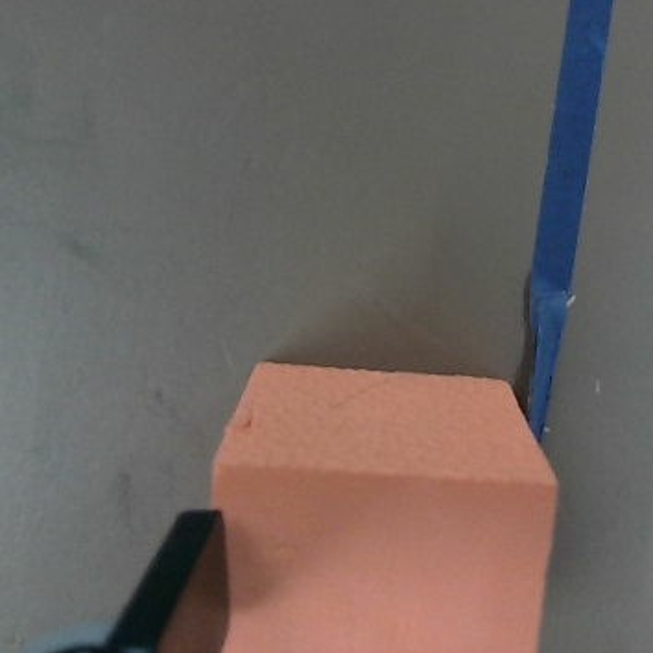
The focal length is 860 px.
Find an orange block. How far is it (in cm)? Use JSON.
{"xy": [388, 508], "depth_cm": 14.0}
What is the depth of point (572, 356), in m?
0.202
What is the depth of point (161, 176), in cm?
19.3
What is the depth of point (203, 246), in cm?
19.5
